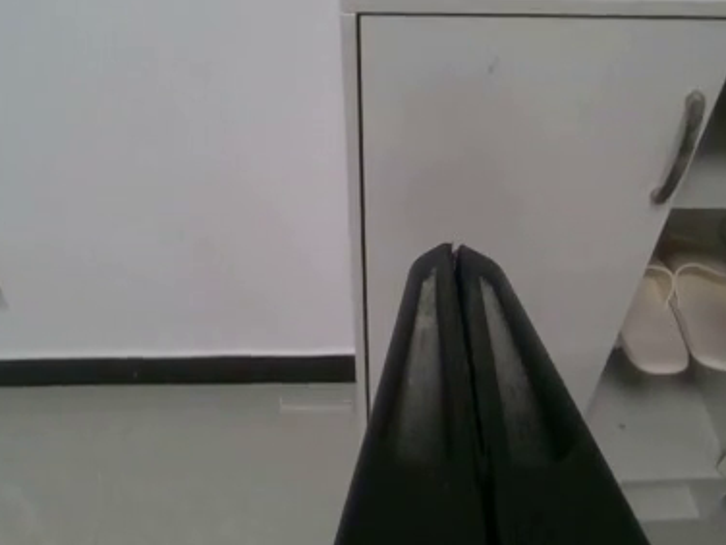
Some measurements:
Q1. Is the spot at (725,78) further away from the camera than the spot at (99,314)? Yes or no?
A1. no

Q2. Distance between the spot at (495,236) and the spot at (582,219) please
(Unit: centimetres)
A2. 8.0

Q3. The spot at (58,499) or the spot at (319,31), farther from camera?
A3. spot at (58,499)

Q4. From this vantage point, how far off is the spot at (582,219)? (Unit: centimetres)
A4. 56.3

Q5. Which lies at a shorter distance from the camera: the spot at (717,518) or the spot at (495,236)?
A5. spot at (495,236)

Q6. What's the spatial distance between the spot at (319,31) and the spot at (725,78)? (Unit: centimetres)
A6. 47.1

